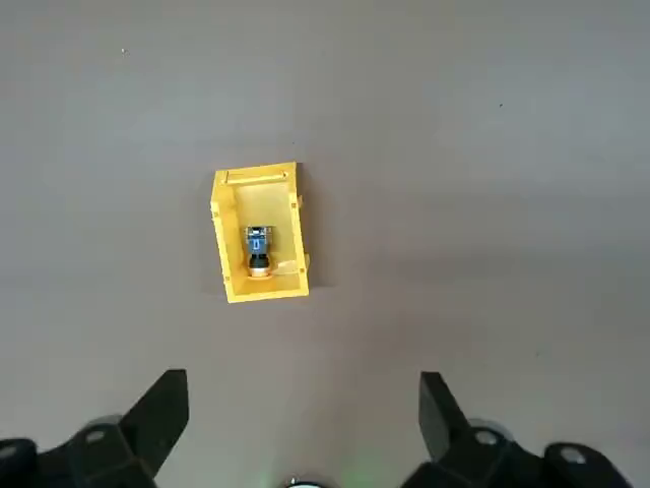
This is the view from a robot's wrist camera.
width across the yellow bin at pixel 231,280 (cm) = 11
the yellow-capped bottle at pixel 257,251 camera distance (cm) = 56
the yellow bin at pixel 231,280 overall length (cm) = 19
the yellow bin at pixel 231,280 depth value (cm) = 53
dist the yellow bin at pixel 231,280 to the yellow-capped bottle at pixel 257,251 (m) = 0.06
